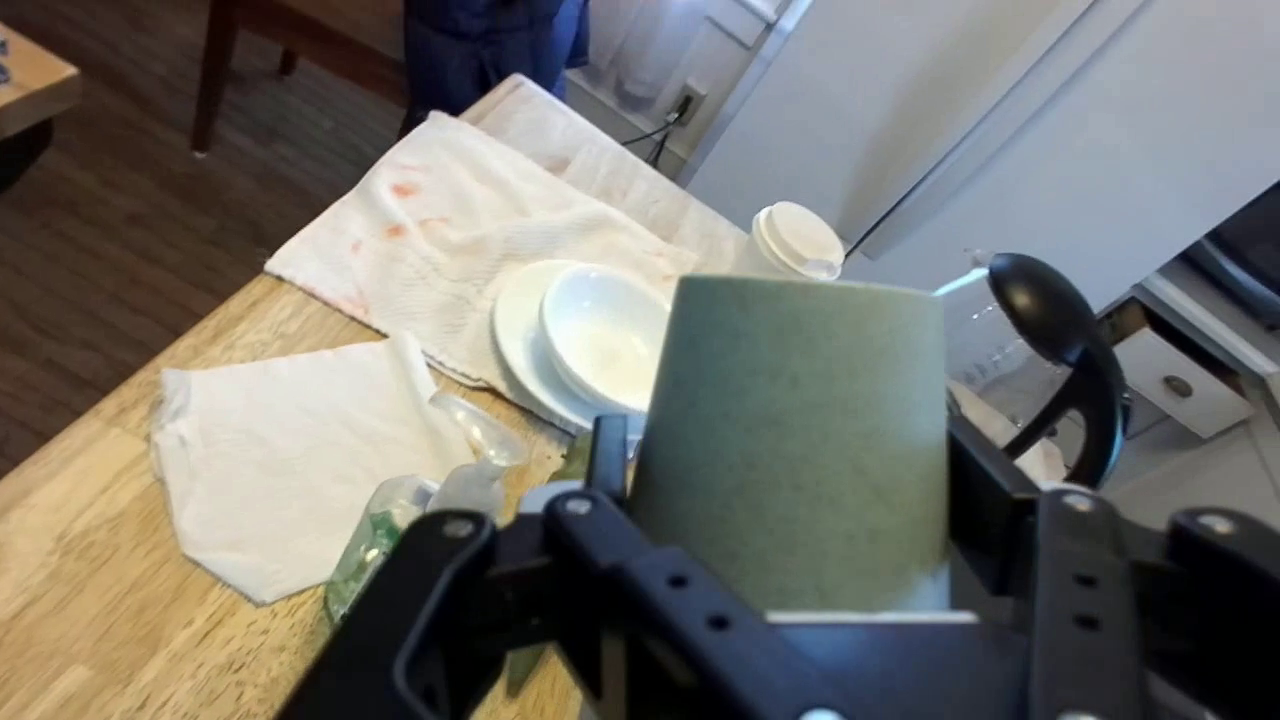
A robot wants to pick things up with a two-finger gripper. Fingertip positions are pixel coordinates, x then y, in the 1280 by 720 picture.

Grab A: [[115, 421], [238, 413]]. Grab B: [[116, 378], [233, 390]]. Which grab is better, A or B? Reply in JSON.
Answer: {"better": "B", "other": "slips"}

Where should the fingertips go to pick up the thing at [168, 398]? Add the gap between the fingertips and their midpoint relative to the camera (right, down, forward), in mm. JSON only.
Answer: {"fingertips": [[135, 390], [213, 401]], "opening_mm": 37, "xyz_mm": [-256, 17, 400]}

